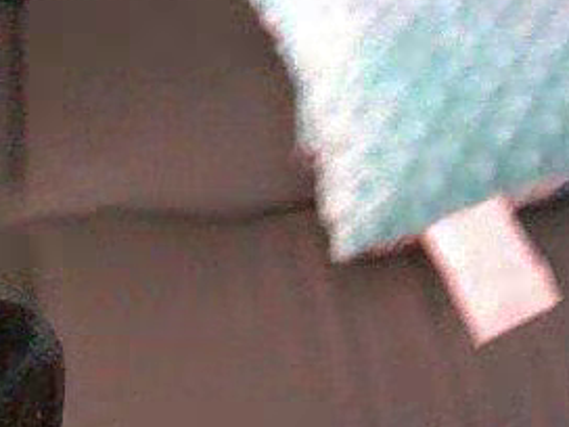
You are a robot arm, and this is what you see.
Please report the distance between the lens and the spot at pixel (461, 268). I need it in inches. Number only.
17.3
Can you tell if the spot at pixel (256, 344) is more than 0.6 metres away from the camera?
No
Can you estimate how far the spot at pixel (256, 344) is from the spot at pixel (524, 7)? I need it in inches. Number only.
9.2
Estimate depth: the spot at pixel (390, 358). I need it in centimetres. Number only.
43.0
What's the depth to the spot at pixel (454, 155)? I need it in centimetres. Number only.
44.3
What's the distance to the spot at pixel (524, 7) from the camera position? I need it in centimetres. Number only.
47.4
